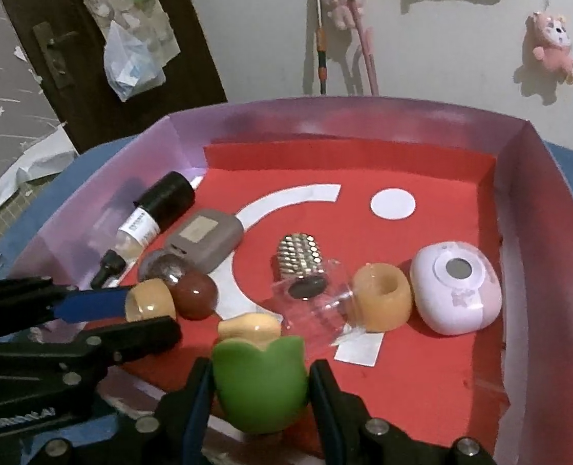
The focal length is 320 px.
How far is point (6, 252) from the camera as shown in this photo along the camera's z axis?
0.336 m

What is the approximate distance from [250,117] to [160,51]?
3.618 feet

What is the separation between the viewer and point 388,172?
236 mm

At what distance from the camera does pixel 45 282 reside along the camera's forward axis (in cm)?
15.1

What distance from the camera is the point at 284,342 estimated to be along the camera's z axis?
0.105m

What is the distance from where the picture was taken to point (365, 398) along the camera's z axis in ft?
0.402

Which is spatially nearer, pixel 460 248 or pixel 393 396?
pixel 393 396

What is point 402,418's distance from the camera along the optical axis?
0.365 ft

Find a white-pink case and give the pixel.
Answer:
[457,294]

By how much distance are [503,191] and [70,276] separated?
0.336 metres

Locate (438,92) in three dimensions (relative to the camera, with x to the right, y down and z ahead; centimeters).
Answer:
(58.9, -56.7, 103.9)

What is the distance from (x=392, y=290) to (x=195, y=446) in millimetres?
113

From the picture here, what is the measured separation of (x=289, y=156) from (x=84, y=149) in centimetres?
88.2

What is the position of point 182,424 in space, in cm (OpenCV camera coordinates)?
(-2.8, 5.1, 6.9)

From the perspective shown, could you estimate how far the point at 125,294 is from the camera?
16.6cm

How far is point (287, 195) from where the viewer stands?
0.248m

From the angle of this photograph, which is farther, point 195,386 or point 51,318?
point 51,318

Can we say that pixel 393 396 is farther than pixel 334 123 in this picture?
No
